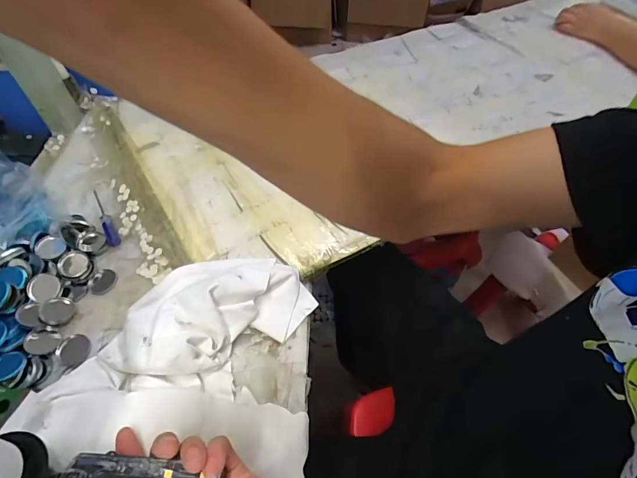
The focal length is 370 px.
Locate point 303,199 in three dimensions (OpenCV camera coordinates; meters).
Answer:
(-0.009, -0.023, 0.216)

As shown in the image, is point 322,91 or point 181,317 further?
point 181,317

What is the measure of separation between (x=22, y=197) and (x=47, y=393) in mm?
323

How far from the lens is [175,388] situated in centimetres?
33.4

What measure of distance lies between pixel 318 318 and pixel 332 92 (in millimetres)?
1062

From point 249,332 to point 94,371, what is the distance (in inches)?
5.75

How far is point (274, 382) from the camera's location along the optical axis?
14.42 inches

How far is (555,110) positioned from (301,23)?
1538 mm

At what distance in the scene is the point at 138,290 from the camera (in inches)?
16.45

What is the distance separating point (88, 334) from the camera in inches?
15.48

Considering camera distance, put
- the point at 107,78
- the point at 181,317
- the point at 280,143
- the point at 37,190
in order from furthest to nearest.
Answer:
the point at 37,190 > the point at 181,317 > the point at 280,143 > the point at 107,78

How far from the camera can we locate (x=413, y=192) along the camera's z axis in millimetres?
236

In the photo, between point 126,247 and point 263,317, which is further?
point 126,247

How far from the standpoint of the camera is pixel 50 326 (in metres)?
0.39

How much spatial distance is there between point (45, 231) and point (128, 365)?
245 millimetres

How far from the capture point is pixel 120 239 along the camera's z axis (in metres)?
0.46

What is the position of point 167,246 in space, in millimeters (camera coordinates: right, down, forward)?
(-182, 9, 444)

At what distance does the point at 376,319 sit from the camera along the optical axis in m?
0.79

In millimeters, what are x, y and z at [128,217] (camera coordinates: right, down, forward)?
(-246, -27, 477)

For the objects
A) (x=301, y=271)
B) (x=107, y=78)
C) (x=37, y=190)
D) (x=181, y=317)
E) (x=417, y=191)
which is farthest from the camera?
(x=37, y=190)

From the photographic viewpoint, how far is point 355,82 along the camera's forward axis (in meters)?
0.66

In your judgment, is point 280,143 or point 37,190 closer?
point 280,143

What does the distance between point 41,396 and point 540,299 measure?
841mm
